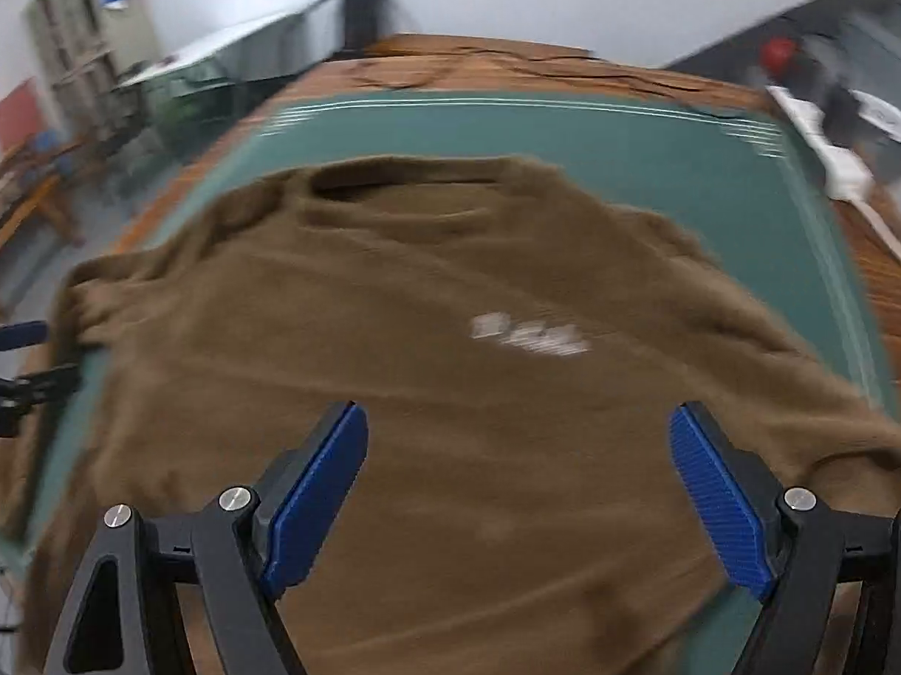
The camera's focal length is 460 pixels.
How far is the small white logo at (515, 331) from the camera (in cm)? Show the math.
True size ≈ 7.7 cm
Edge pixels: (471, 324), (587, 344)
Size in the image = √((587 − 471)² + (344 − 324)²) = 118 px
Distance = focal length × true size ÷ size in the image = 460 × 7.7 ÷ 118 = 30.0 cm
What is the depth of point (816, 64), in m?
0.49
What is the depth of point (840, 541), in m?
0.05
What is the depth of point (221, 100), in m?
2.22
